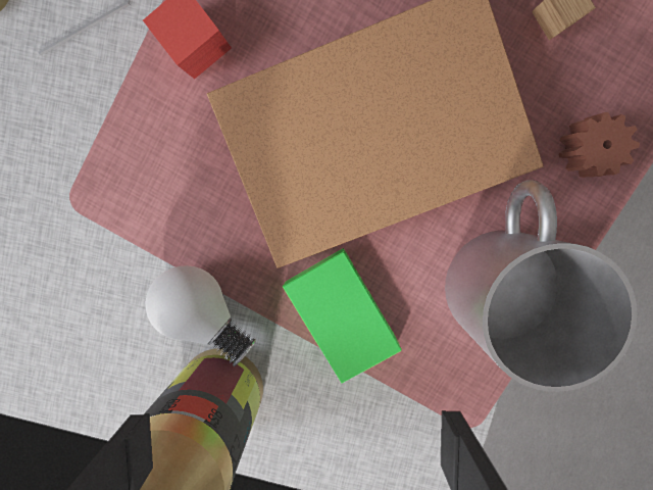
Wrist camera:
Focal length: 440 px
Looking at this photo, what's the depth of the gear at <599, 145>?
Approximately 30.7 centimetres.
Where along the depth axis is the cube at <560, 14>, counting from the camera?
Maybe 29.8 centimetres.
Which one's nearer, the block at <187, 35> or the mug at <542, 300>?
Looks like the block.
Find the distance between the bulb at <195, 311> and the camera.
The bulb at <195, 311> sits about 30.2 centimetres away.
